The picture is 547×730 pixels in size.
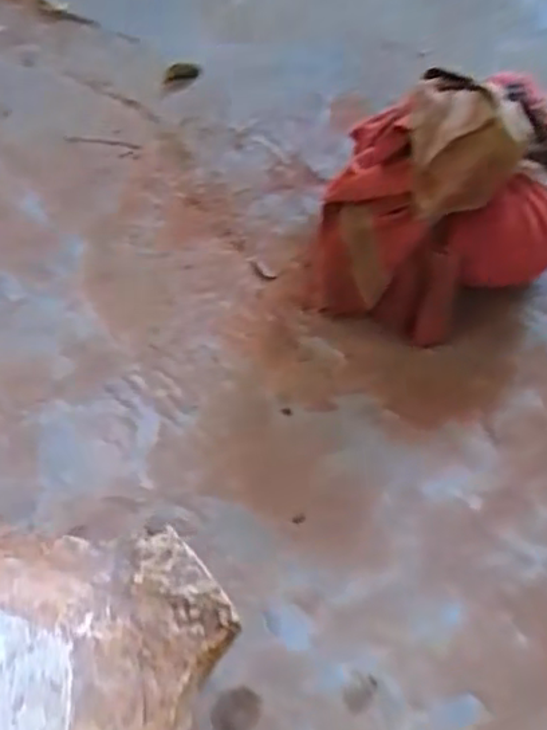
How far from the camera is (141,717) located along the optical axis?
0.967 feet

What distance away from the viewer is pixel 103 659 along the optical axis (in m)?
0.302

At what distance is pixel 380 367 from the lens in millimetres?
499

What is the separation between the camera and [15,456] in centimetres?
47.1

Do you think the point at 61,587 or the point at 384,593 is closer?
the point at 61,587

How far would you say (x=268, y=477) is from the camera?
0.449 metres

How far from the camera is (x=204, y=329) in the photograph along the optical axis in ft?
1.712

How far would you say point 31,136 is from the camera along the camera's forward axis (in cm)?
65.6

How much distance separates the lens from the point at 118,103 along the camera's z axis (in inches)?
26.67

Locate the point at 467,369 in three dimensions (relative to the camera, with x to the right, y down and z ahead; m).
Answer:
(0.127, 0.003, 0.491)

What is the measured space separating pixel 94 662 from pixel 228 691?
105mm

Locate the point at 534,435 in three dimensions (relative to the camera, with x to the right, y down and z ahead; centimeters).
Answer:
(16.1, 4.4, 46.1)

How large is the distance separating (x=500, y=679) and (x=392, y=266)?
25.6cm

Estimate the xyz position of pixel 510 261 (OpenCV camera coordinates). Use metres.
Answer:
(0.154, -0.068, 0.490)

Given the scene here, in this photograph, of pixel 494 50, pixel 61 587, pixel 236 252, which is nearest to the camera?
pixel 61 587

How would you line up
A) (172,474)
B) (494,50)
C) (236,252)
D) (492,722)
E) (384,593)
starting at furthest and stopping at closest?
(494,50), (236,252), (172,474), (384,593), (492,722)

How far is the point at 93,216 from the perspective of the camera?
1.967ft

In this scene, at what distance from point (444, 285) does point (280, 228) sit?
147 millimetres

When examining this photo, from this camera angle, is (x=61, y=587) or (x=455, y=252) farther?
(x=455, y=252)

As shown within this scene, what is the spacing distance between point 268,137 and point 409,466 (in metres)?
0.313

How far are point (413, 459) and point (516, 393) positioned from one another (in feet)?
0.272

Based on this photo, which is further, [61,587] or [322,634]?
[322,634]

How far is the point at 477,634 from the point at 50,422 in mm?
288
